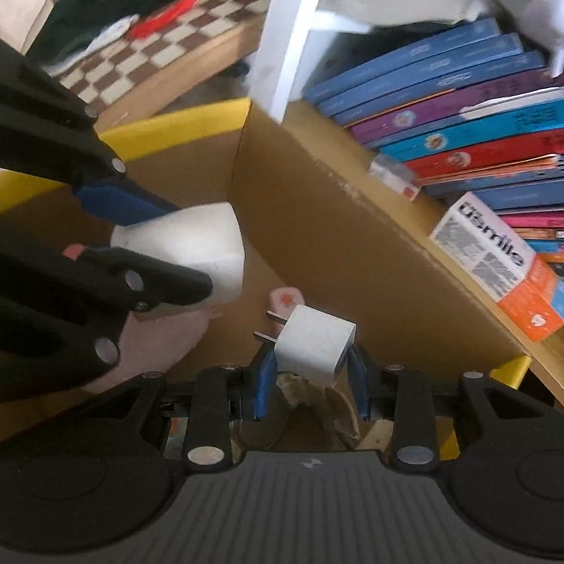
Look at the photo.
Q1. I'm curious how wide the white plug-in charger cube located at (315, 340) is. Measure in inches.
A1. Maybe 1.1 in.

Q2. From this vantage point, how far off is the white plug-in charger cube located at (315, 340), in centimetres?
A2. Somewhere near 13.7 cm.

